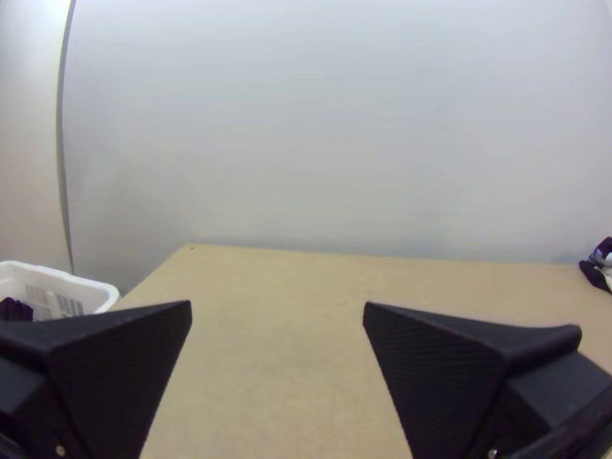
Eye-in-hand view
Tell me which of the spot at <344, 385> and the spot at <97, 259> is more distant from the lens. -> The spot at <97, 259>
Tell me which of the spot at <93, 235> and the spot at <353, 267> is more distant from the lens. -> The spot at <93, 235>
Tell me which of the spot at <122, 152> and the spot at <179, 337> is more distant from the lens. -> The spot at <122, 152>
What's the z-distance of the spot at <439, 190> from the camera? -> 57.7 cm
